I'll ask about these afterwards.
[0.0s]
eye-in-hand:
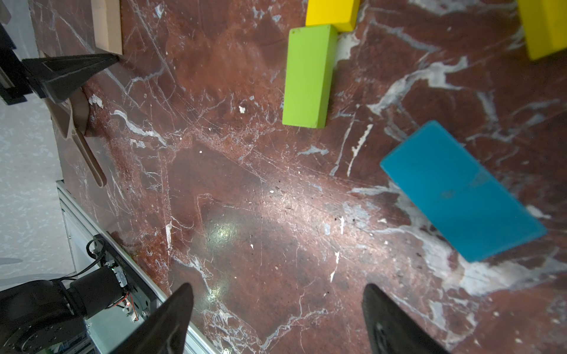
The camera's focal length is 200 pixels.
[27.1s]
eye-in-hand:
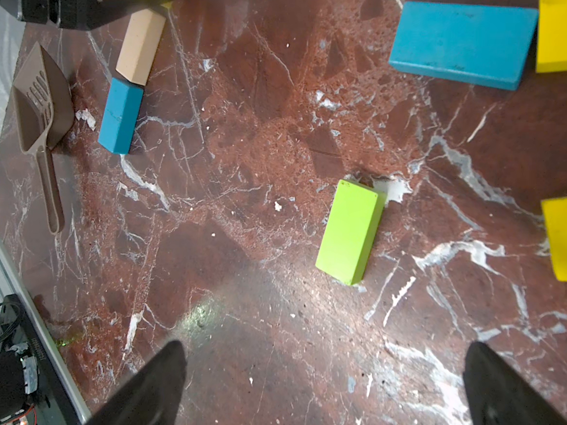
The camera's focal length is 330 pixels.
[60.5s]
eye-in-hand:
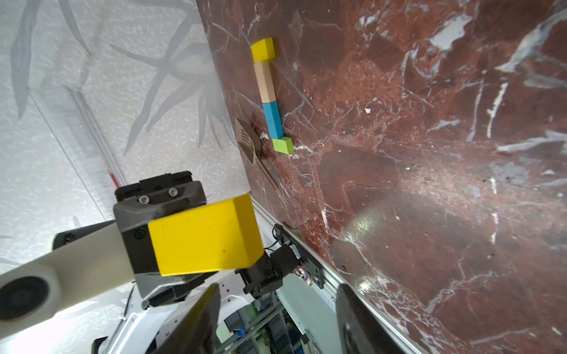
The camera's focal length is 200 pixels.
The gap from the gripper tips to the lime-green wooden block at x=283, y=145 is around 0.278 meters.
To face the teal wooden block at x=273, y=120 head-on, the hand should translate 0.009 meters left and 0.016 meters up.
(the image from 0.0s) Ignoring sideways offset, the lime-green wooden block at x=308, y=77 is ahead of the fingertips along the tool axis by 0.066 meters.
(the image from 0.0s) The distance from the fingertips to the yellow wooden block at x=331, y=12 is 0.134 meters.
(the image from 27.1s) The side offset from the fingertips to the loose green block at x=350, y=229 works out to 0.013 meters right.
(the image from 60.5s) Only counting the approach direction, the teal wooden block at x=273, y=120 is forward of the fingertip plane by 0.293 meters.
